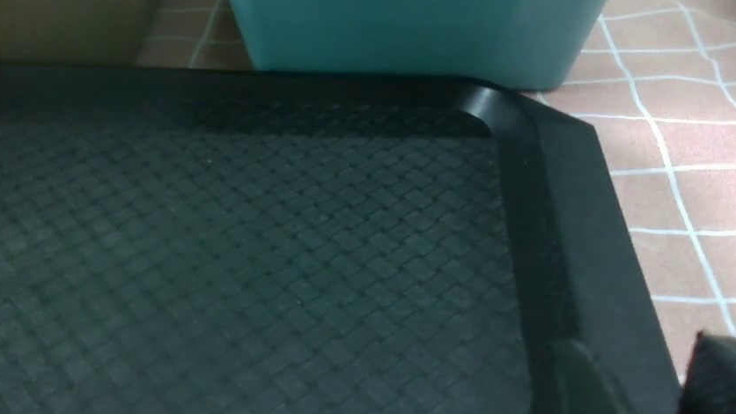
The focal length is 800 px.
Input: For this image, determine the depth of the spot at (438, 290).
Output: Around 317 millimeters.
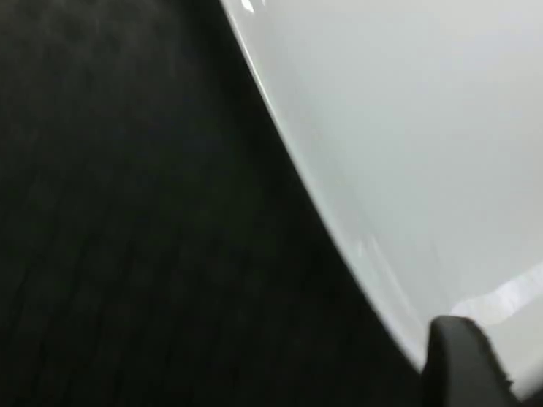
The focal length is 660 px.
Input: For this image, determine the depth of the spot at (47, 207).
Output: Around 179 millimeters.
